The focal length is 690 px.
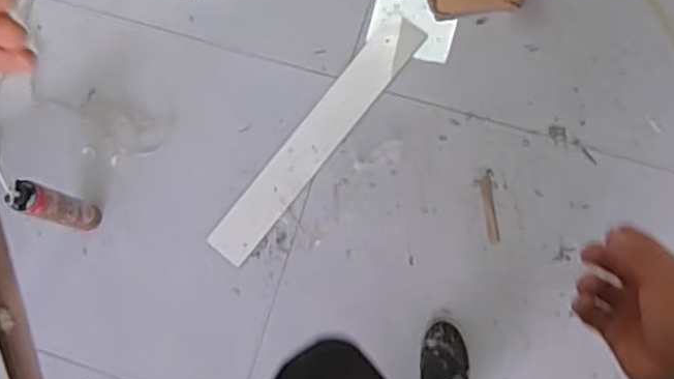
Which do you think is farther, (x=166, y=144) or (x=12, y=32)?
(x=166, y=144)

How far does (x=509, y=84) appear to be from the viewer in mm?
1542

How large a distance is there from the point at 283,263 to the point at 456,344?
1.334 feet

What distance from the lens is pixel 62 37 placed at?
154.9 centimetres

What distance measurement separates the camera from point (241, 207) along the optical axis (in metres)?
1.524

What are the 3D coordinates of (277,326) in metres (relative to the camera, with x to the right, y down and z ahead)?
(-0.129, 0.298, 1.488)

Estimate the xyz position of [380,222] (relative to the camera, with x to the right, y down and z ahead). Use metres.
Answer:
(0.097, 0.072, 1.515)

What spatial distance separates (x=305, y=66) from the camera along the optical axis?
61.43 inches

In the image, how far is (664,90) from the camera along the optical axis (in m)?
1.520

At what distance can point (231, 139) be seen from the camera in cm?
155.1

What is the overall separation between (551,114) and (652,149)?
0.744ft

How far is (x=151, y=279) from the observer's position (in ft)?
4.986

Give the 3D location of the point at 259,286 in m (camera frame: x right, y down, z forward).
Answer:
(-0.169, 0.212, 1.500)

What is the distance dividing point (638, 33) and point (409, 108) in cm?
52.0

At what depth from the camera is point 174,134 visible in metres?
1.581

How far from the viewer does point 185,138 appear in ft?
5.162

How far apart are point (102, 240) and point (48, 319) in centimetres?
20.3

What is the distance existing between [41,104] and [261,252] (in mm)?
602

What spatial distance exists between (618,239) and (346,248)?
3.253ft

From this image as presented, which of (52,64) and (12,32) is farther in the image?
(52,64)

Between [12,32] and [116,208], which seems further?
[116,208]
